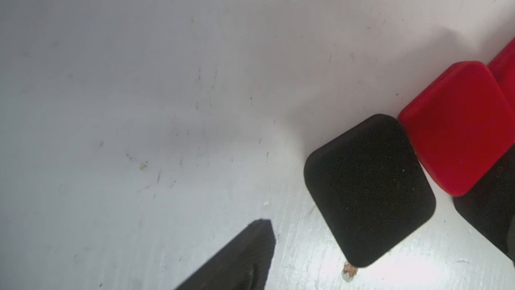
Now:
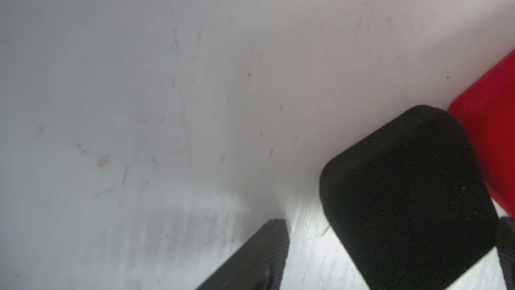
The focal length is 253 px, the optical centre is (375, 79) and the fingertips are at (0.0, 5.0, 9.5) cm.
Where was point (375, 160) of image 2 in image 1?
[339, 150]
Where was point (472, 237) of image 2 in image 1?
[412, 206]
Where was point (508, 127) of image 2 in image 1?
[432, 125]
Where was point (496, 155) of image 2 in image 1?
[426, 145]
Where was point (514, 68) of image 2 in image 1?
[438, 85]
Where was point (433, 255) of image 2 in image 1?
[384, 218]
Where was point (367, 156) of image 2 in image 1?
[334, 148]
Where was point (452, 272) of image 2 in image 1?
[397, 233]
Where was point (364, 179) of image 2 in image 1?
[332, 164]
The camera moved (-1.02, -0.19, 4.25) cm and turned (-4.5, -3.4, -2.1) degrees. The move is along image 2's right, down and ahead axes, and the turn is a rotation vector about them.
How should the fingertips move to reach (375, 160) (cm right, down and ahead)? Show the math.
Match in image 1: (339, 150)
Lens distortion: small
Without the rotation = (339, 150) rotated by (4.5, 3.4, 2.1) degrees = (353, 128)
Disparity in y = 128 − 160 = -32 px
Pixels from centre = 128 − 79 = 49 px
Depth = (focal length × move down − pixels from centre × move ahead) ÷ disparity = (253 × (-0.19) − 49 × 4.25) ÷ (-32) = (-48.07 − 208.25) ÷ (-32) = -256.32 ÷ (-32) = 8.0 cm
Right of the camera ≈ 0.0 cm
Down from the camera ≈ 2.4 cm
From the fingertips = (right, down, depth) − fingertips = (0.0, 2.4, 8.0) − (0.0, 5.0, 9.5) = (0.0, -2.6, -1.5) cm
Between the fingers? no
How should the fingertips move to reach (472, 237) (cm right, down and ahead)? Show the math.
Match in image 1: (412, 206)
Lens distortion: small
Without the rotation = (412, 206) rotated by (4.5, 3.4, 2.1) degrees = (422, 185)
Disparity in y = 185 − 237 = -52 px
Pixels from centre = 185 − 79 = 106 px
Depth = (focal length × move down − pixels from centre × move ahead) ÷ disparity = (253 × (-0.19) − 106 × 4.25) ÷ (-52) = (-48.07 − 450.5) ÷ (-52) = -498.57 ÷ (-52) = 9.6 cm
Right of the camera ≈ 3.6 cm
Down from the camera ≈ 5.6 cm
From the fingertips = (right, down, depth) − fingertips = (3.6, 5.6, 9.6) − (0.0, 5.0, 9.5) = (3.6, 0.6, 0.1) cm
Between the fingers? maybe
